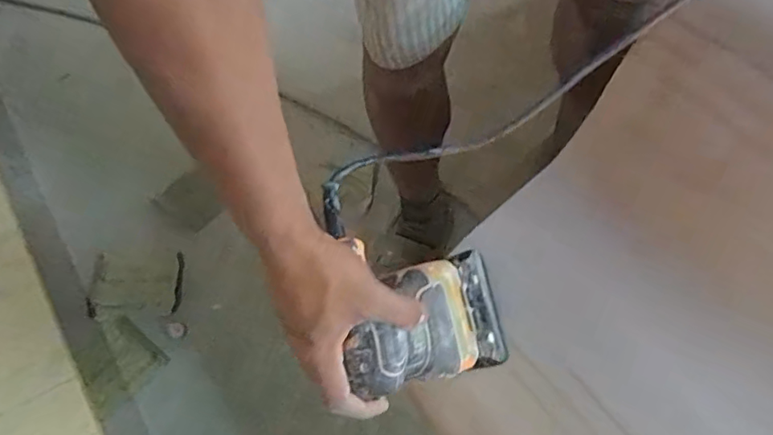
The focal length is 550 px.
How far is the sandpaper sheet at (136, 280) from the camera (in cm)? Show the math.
Edge pixels: (89, 285), (184, 284)
Real size ≈ 15.7 cm
Apparent size = √((184 - 89)² + (285 - 284)²) = 95 px
Depth = focal length × real size / apparent size = 550 × 15.7 / 95 = 90.9 cm
